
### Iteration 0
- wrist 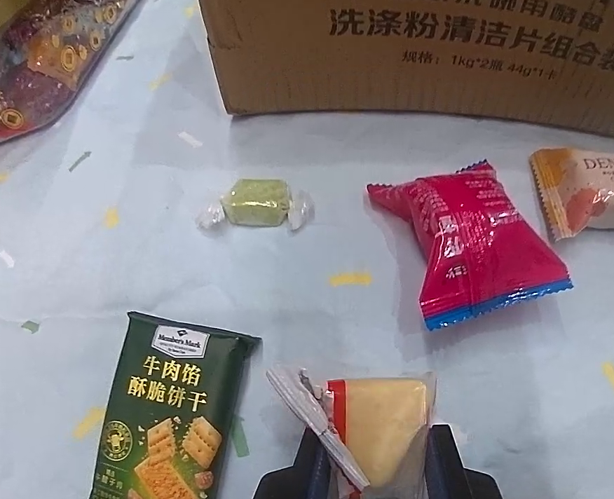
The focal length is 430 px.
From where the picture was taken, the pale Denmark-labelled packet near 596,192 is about fifteen centimetres away.
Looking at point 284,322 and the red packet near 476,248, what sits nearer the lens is the red packet near 476,248.
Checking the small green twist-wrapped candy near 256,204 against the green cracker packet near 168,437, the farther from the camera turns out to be the small green twist-wrapped candy.

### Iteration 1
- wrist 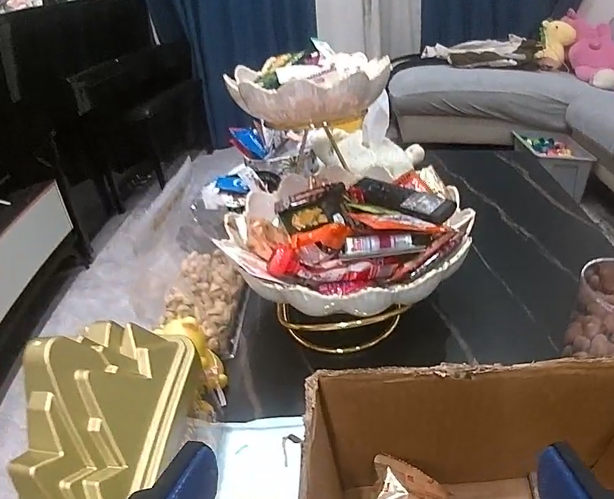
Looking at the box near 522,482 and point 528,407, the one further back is the box near 522,482.
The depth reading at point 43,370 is twenty-four centimetres.
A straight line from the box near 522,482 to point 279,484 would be twenty-one centimetres long.
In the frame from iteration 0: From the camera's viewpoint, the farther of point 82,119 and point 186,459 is point 82,119.
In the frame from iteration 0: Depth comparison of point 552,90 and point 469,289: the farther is point 552,90.
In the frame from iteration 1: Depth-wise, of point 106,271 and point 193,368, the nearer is point 193,368.
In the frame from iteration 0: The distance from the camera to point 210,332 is fifteen centimetres.
